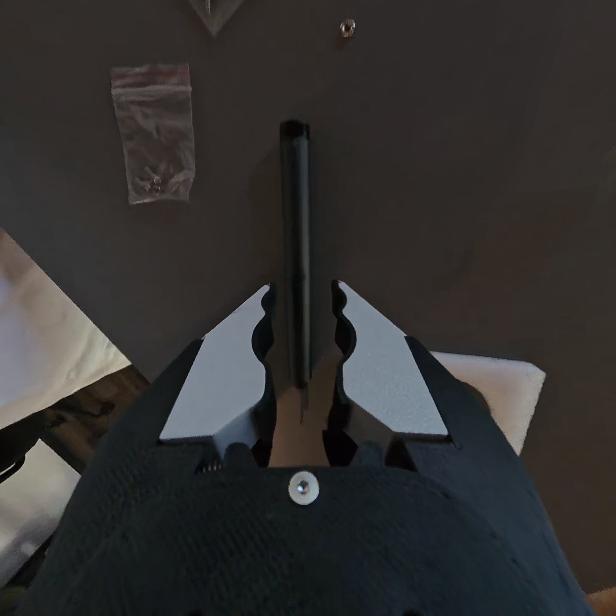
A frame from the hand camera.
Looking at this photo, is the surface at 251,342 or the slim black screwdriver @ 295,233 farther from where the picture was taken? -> The slim black screwdriver @ 295,233.
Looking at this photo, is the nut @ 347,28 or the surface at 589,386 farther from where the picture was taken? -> The surface at 589,386.
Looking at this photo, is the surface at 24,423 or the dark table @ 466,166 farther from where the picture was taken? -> The surface at 24,423.
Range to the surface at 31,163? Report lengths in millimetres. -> 169 mm, roughly.
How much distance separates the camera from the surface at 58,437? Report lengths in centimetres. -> Roughly 161.3 cm from the viewpoint.
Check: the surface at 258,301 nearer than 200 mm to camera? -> Yes
